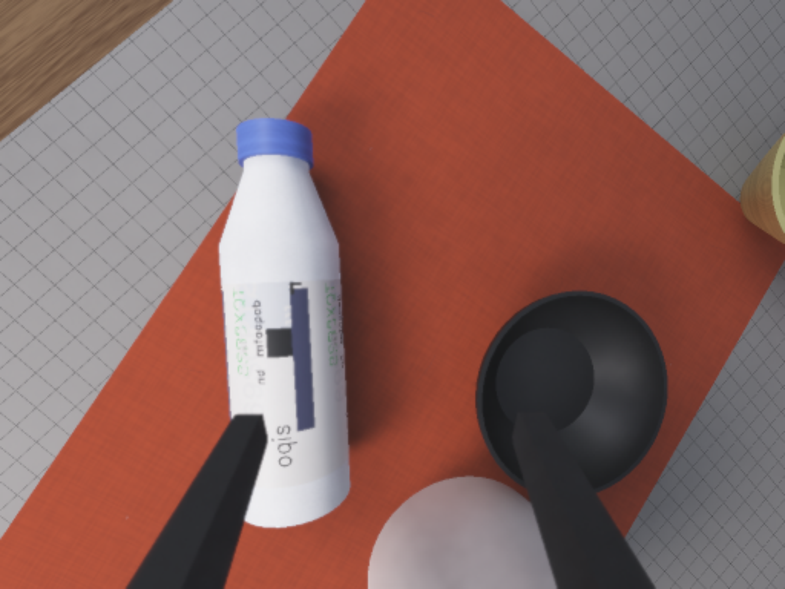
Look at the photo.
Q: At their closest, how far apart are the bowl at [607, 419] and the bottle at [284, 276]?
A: About 0.058 m.
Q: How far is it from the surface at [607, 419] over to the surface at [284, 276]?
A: About 0.180 m.
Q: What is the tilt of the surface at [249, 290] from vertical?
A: About 66 deg.
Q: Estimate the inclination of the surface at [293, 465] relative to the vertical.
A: About 83 deg.
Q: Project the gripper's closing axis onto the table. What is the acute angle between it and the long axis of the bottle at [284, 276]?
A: About 88 deg.
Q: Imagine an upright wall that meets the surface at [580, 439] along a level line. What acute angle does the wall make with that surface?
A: About 46 deg.
